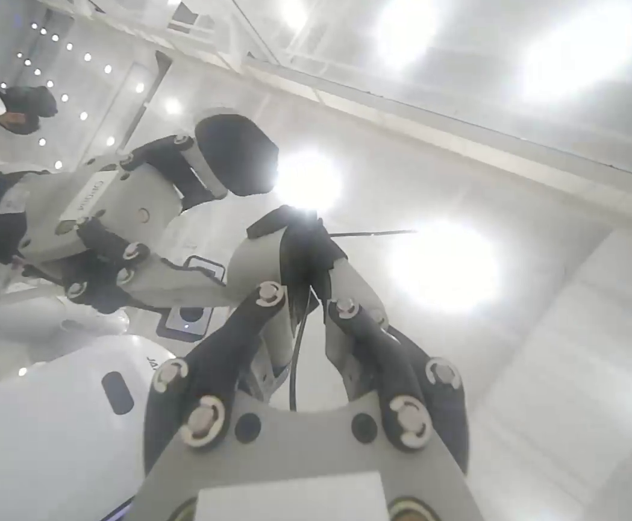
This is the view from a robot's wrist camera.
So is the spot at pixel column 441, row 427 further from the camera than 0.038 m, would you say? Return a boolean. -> true
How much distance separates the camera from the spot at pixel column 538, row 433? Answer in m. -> 3.921 m from the camera.
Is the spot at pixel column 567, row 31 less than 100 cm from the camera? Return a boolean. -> false
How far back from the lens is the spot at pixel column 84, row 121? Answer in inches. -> I'd estimate 208.6 in.
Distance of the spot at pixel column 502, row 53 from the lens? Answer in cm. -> Its depth is about 341.4 cm.
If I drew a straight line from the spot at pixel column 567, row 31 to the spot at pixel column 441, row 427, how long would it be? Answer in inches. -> Around 203.8 in.
